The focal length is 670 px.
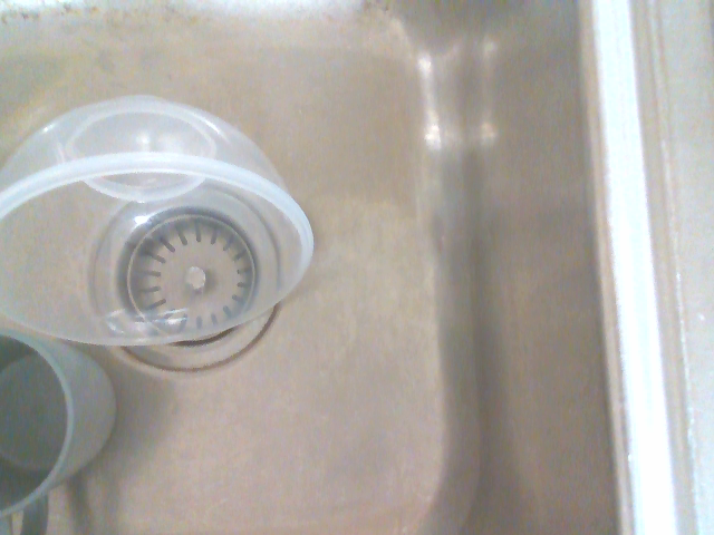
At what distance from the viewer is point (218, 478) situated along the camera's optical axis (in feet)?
1.335

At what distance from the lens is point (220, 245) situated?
1.378 ft

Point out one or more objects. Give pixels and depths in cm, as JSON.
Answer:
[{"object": "sink floor", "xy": [368, 380], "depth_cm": 41.3}]

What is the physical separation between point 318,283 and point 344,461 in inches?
4.30

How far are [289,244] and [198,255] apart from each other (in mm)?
57

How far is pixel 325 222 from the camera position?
1.376 feet

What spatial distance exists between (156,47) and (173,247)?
0.412ft

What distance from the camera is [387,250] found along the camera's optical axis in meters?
0.419

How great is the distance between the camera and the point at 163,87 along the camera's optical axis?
423mm

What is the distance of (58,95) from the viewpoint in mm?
423

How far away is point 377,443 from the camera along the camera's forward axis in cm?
41.1

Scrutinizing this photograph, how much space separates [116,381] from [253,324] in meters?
0.088

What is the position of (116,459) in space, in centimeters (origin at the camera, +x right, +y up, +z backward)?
(-14.3, -11.4, -40.6)

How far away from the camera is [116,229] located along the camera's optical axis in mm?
421

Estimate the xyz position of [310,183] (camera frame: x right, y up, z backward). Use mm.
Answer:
(-29, 54, -421)
